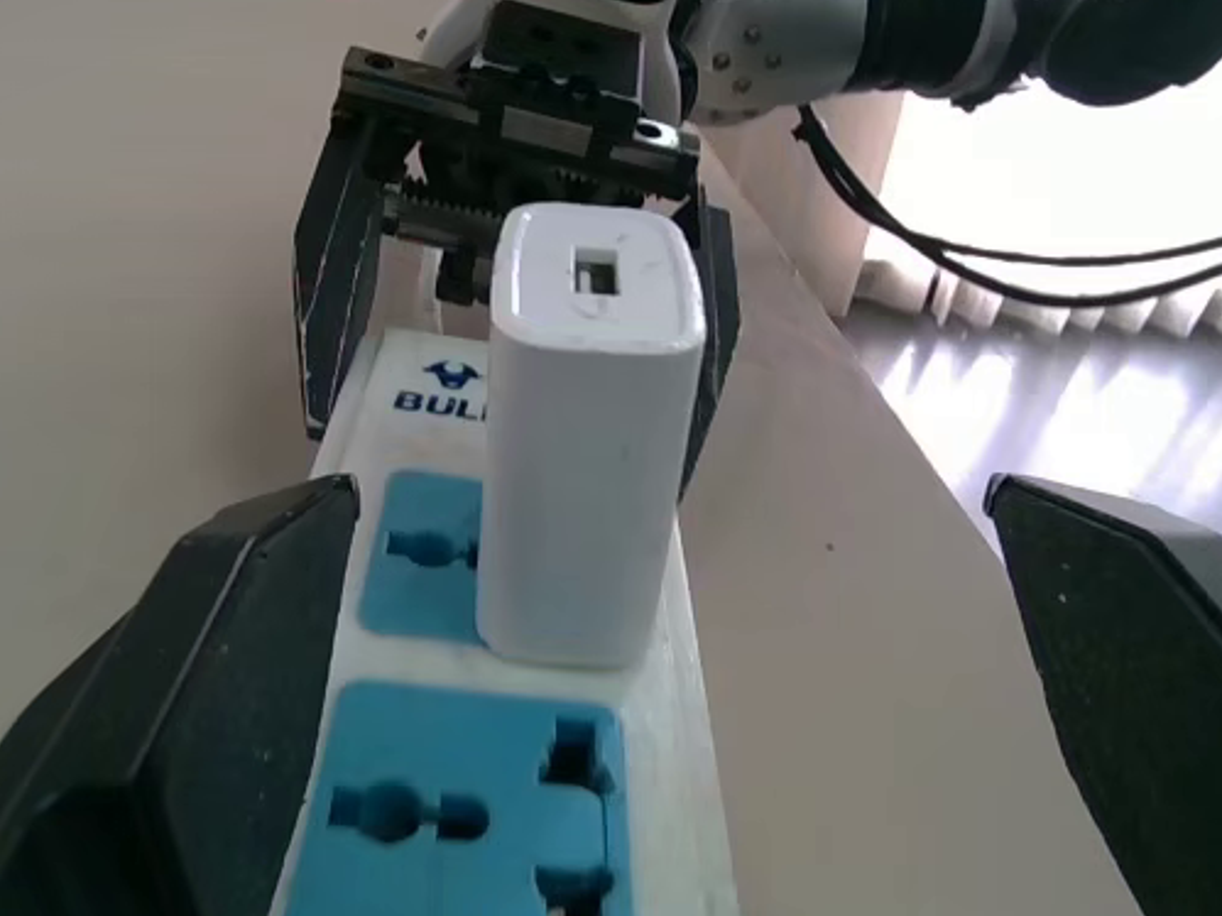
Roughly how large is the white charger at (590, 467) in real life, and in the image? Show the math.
Real size ≈ 5.9 cm
Opposite edges: (581, 665), (603, 210)
Size in pixels = sqrt((603 - 581)^2 + (665 - 210)^2) = 456 px
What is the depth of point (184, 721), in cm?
6.2
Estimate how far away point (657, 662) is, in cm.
13.0
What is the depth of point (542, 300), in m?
0.109
